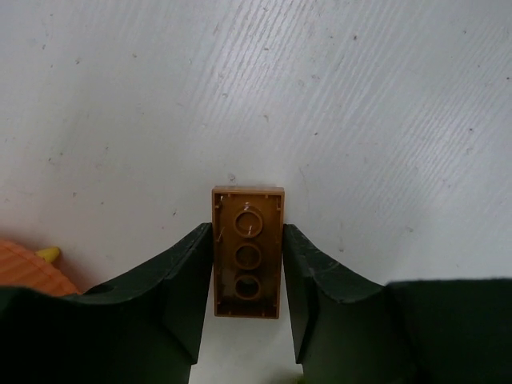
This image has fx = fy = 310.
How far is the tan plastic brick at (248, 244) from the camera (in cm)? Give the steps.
Actual span ≈ 5.9 cm
Endpoints: (248, 187), (248, 316)
Apparent span = 316 - 187 = 129 px
Distance from the camera = focal length × actual span / apparent span = 310 × 5.9 / 129 = 14.2 cm
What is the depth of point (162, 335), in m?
0.070
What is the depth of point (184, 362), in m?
0.090
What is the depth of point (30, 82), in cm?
14.9
